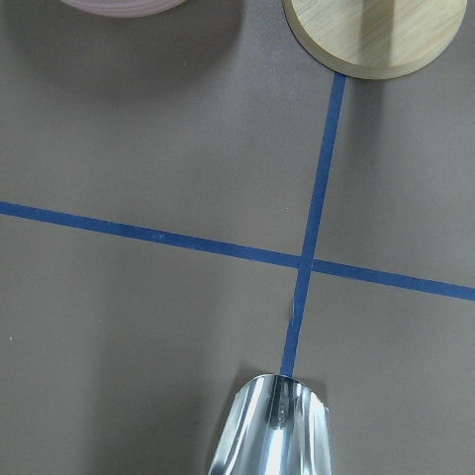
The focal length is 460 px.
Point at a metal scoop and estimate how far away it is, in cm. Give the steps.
Location: (274, 434)
Edges: (226, 424), (328, 424)
Span in the image = 328 - 226 = 102 px
Real span ≈ 7.7 cm
Depth = focal length · real span / span in the image = 460 · 7.7 / 102 = 34.7 cm
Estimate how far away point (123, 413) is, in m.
0.360
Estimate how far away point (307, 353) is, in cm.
36.2
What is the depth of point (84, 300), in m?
0.367
